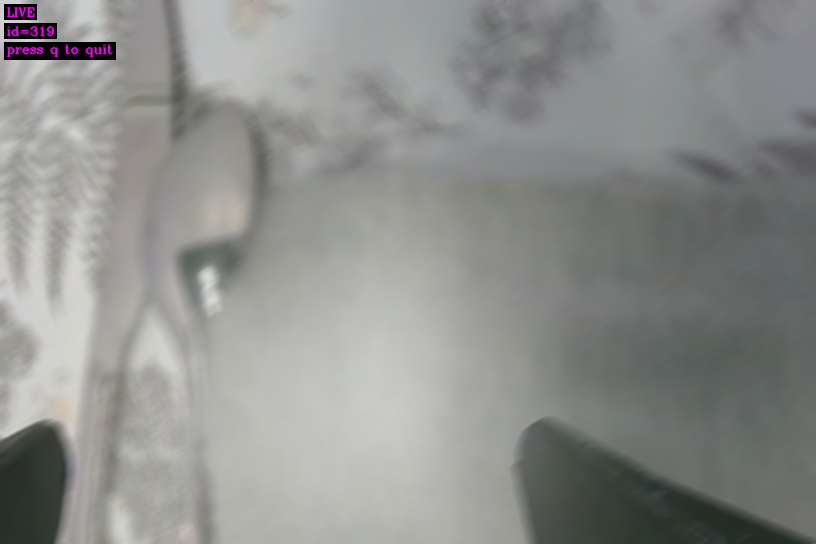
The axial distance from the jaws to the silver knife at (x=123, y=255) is 7.7 centimetres.
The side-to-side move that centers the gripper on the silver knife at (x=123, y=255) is 4.7 centimetres left.
